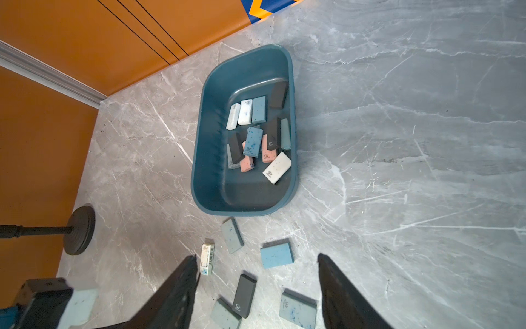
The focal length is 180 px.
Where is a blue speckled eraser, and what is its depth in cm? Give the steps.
Pixel: (276, 255)
Endpoints: (261, 259), (291, 252)
Size in the image = √((291 − 261)² + (259 − 252)²) = 31 px
Physical size ≈ 4.5 cm
Distance from the camera = focal length × physical size ÷ size in the image = 180 × 4.5 ÷ 31 = 26.1 cm
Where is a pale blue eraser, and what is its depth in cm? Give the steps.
Pixel: (260, 102)
Endpoints: (258, 97), (258, 123)
Size in the image = 123 − 97 = 26 px
Physical size ≈ 4.7 cm
Distance from the camera = focal length × physical size ÷ size in the image = 180 × 4.7 ÷ 26 = 32.5 cm
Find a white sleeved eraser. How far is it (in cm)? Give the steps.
Pixel: (282, 162)
Endpoints: (267, 178), (287, 157)
Size in the image = √((287 − 267)² + (178 − 157)²) = 29 px
Physical size ≈ 4.3 cm
Distance from the camera = focal length × physical size ÷ size in the image = 180 × 4.3 ÷ 29 = 26.7 cm
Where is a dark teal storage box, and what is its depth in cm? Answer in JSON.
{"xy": [229, 192], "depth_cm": 32.3}
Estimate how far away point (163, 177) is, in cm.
41.1
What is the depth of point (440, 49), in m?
0.25
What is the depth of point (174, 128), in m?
0.44
